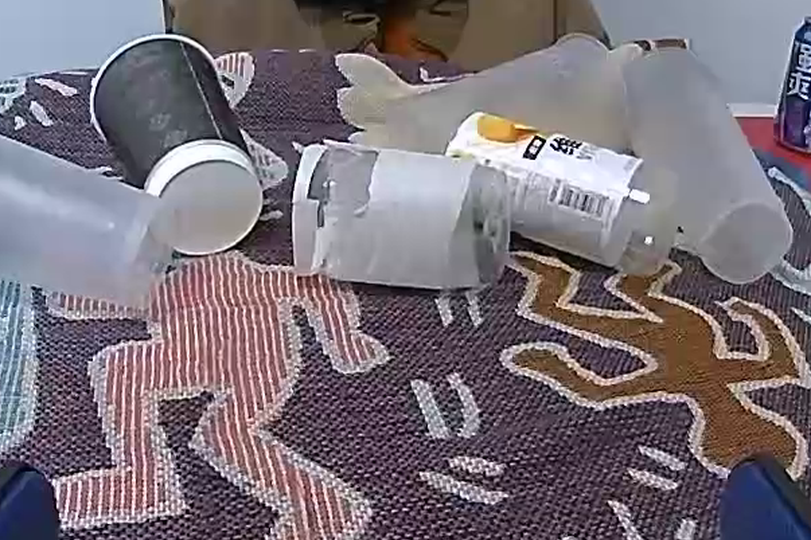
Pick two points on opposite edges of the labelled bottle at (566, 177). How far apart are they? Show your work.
Real size ≈ 6.0 cm
Opposite edges: (545, 244), (578, 140)
Apparent size = √((578 - 545)² + (244 - 140)²) = 109 px
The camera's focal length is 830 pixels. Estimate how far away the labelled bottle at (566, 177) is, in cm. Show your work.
Distance from the camera = focal length × real size / apparent size = 830 × 6.0 / 109 = 45.7 cm
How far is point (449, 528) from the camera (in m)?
0.292
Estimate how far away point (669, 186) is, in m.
0.510
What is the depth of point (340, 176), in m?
0.402
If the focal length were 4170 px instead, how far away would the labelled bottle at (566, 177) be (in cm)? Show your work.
Distance from the camera = focal length × real size / apparent size = 4170 × 6.0 / 109 = 229.5 cm
